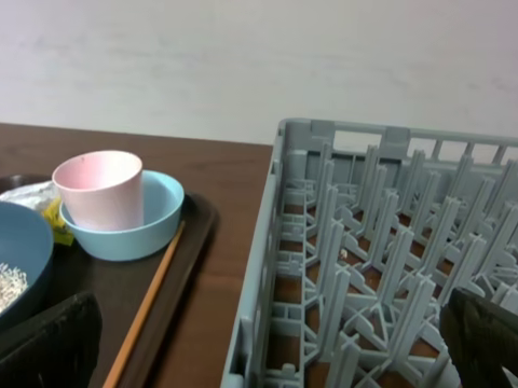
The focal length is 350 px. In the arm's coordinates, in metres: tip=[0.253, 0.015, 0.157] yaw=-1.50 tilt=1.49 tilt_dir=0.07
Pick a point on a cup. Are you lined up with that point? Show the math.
Cup: pixel (99, 189)
Spot straight below the gripper: below the image
Error right in the image ~ -0.139 m
Error up in the image ~ 0.191 m
Image right, in the arm's axes = (cos(yaw), sin(yaw)) = (cos(-1.50), sin(-1.50)) = (0.071, -0.997)
Image up, in the arm's axes = (-sin(yaw), cos(yaw)) = (0.997, 0.071)
Move = error right * image right + error up * image up = -0.139 * (0.071, -0.997) + 0.191 * (0.997, 0.071) = (0.181, 0.152) m
Target = tip + move = (0.253, 0.015) + (0.181, 0.152) = (0.434, 0.167) m
Distance to move = sqrt(0.181**2 + 0.152**2) = 0.236 m
Lined up (within 0.02 m)? 0.236 >= 0.02, so no
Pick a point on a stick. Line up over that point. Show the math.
Stick: pixel (149, 302)
Spot straight below the gripper: below the image
Error right in the image ~ -0.095 m
Error up in the image ~ 0.148 m
Image right, in the arm's axes = (cos(yaw), sin(yaw)) = (cos(-1.50), sin(-1.50)) = (0.071, -0.997)
Image up, in the arm's axes = (-sin(yaw), cos(yaw)) = (0.997, 0.071)
Move = error right * image right + error up * image up = -0.095 * (0.071, -0.997) + 0.148 * (0.997, 0.071) = (0.141, 0.105) m
Target = tip + move = (0.253, 0.015) + (0.141, 0.105) = (0.394, 0.120) m
Distance to move = sqrt(0.141**2 + 0.105**2) = 0.176 m
Lined up before moving (within 0.02 m)? 0.176 >= 0.02, so no
